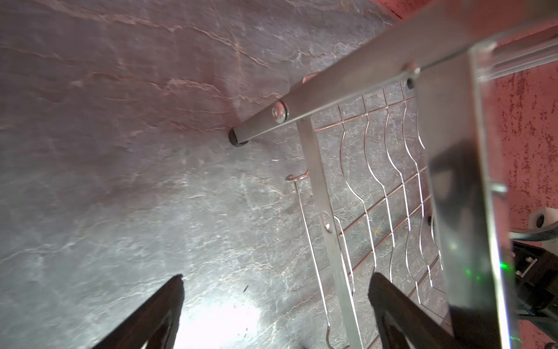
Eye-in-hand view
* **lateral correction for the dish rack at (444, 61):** right
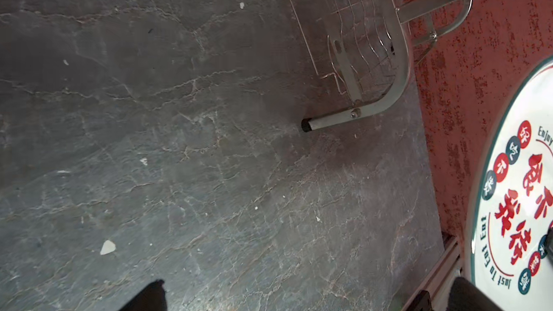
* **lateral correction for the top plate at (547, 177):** right
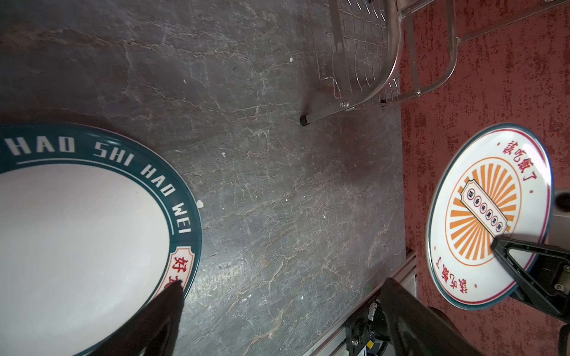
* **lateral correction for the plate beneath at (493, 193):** right
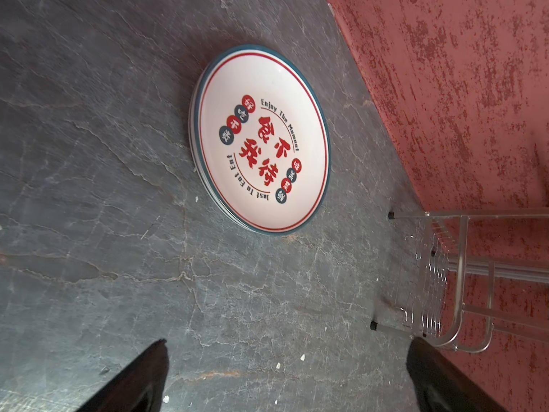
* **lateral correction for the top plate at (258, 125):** left
